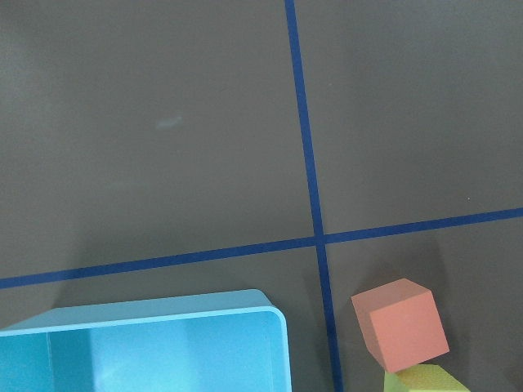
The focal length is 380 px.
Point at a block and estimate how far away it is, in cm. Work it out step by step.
Position in the image: (398, 318)
Endpoints: (387, 284), (414, 364)
Span in the image = √((414 − 387)² + (364 − 284)²) = 84 px
True span ≈ 8.0 cm
Distance from the camera = focal length × true span ÷ span in the image = 380 × 8.0 ÷ 84 = 36.2 cm
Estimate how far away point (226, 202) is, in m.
0.404
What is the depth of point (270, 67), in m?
0.407
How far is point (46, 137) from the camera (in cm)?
39.2
